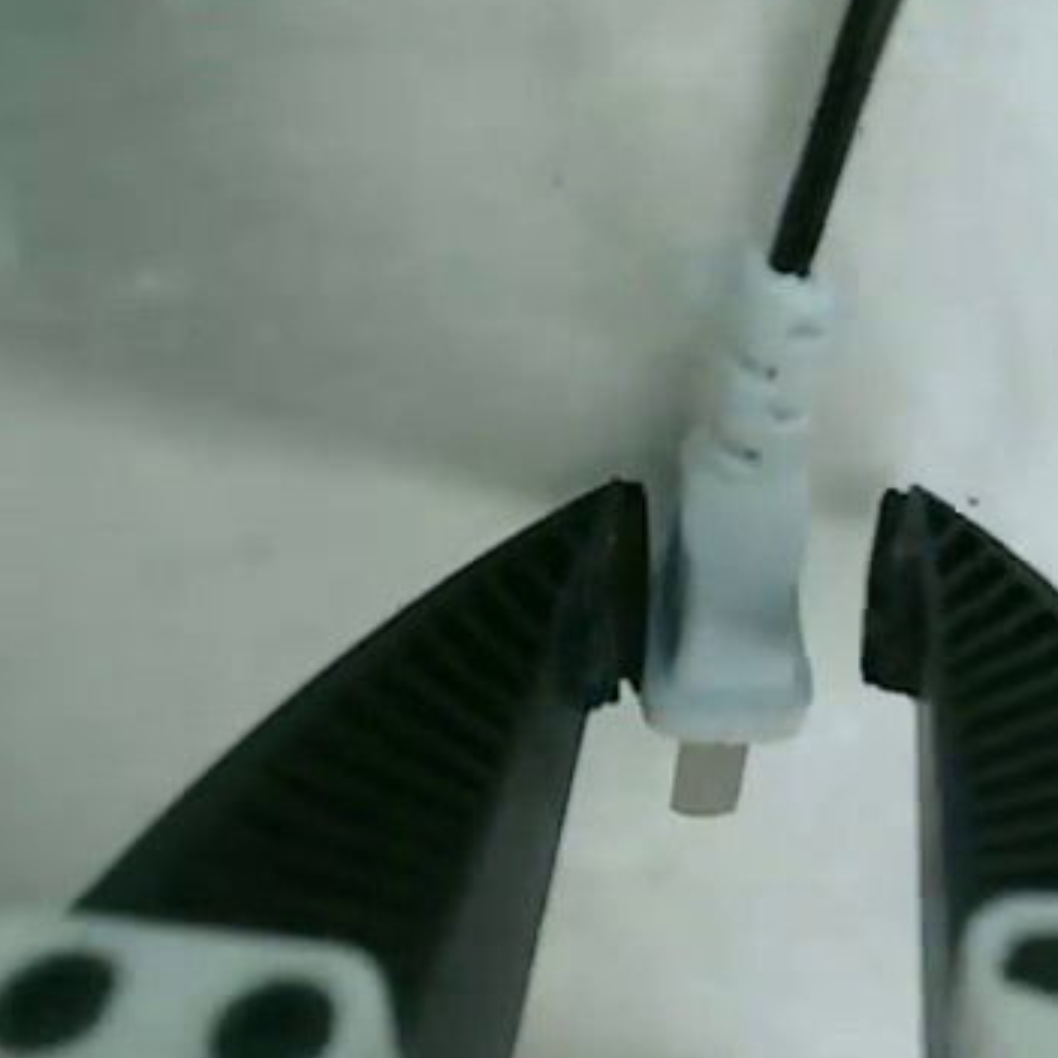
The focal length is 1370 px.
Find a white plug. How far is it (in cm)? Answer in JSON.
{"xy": [724, 685], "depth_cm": 12.7}
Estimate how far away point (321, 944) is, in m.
0.08
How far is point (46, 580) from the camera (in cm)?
14.2
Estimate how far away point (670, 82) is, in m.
0.10
